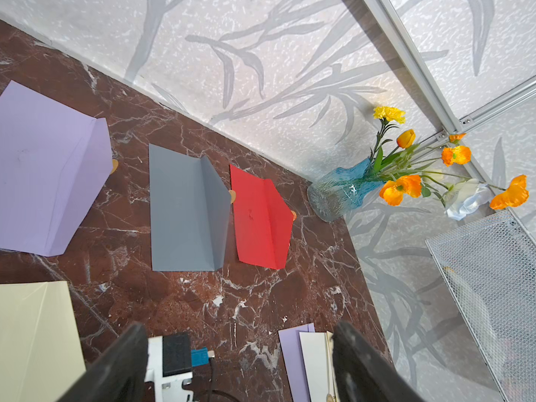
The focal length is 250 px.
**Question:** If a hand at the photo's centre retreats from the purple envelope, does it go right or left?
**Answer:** right

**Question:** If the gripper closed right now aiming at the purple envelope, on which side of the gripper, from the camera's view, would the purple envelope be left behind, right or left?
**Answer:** left

